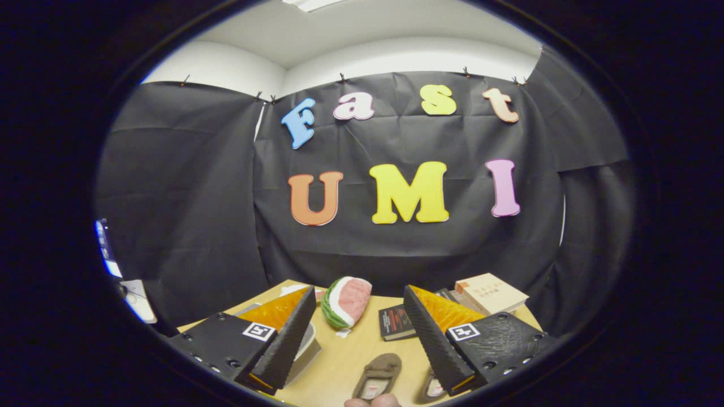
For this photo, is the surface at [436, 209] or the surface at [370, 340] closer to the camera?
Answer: the surface at [370, 340]
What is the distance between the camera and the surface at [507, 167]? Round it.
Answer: 67 centimetres
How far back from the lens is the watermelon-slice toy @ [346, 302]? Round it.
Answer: 51 centimetres
